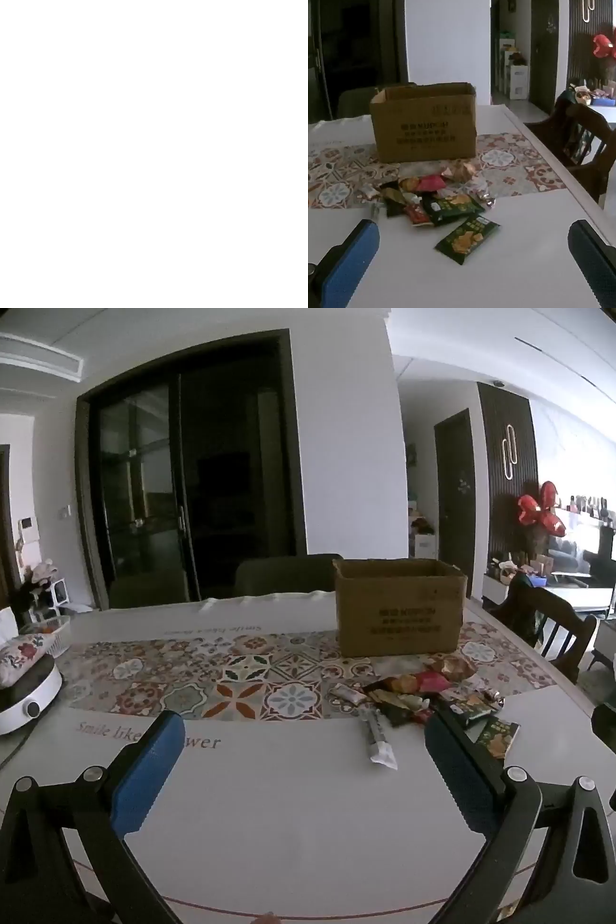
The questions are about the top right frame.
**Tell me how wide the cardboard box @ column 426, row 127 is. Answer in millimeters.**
Approximately 229 mm

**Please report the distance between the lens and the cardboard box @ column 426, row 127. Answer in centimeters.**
Approximately 48.9 cm

